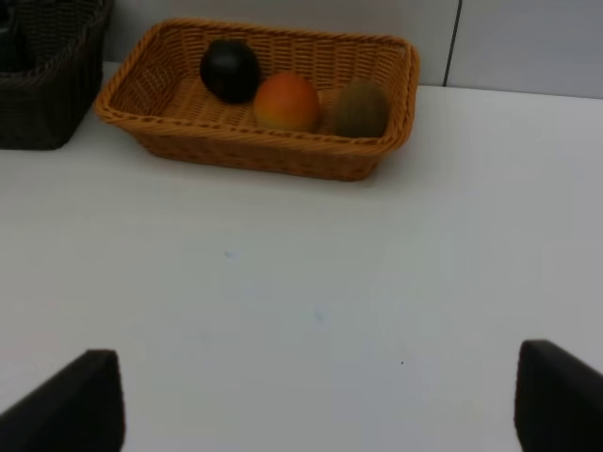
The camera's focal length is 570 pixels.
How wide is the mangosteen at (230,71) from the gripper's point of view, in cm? 6.3 centimetres.
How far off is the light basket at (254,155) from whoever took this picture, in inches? 21.1 inches.
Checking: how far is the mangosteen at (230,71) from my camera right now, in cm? 59.5 centimetres.
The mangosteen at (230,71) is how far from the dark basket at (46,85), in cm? 17.5 centimetres.
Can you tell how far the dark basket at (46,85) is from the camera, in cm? 52.7 centimetres.
